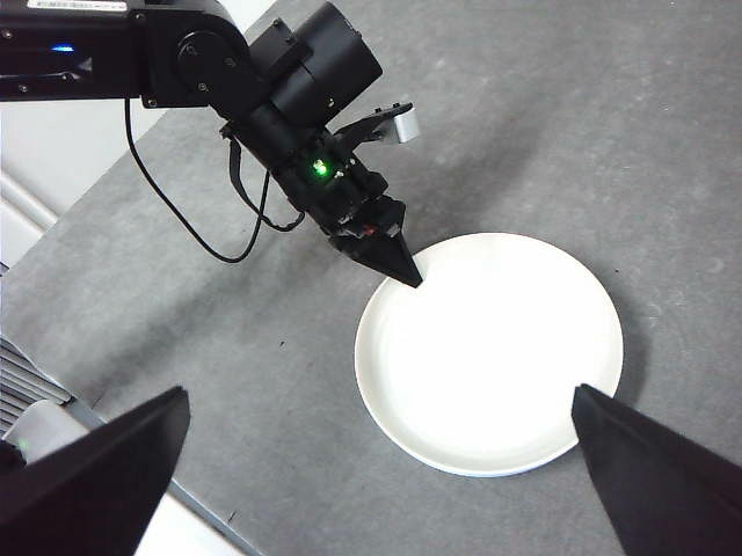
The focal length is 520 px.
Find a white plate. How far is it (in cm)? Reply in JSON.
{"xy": [472, 359], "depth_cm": 43.1}
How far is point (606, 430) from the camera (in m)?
0.104
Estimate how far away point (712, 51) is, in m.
0.542
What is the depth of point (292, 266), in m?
0.563
